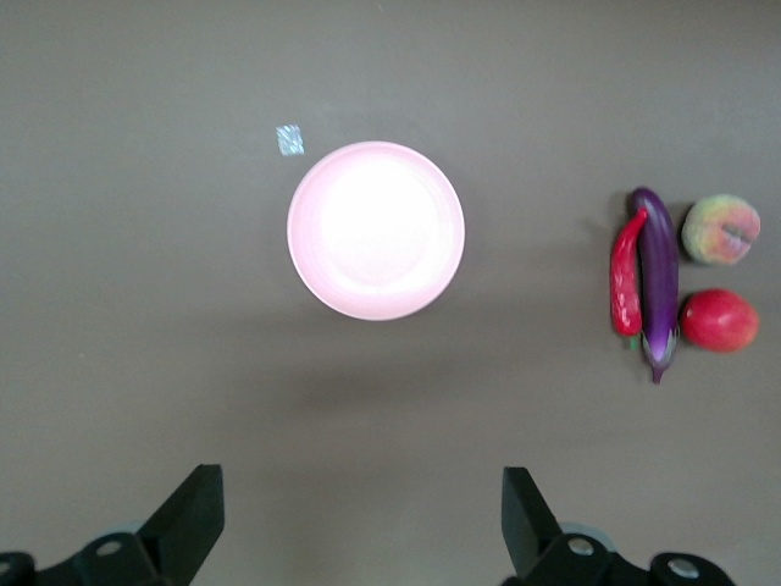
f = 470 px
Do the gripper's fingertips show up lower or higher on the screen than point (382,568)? In the image, the gripper's fingertips appear higher than point (382,568).
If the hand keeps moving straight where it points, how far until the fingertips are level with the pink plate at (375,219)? Still 39.5cm.
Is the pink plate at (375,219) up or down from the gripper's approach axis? Move up.
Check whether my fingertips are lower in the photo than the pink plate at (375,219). Yes.
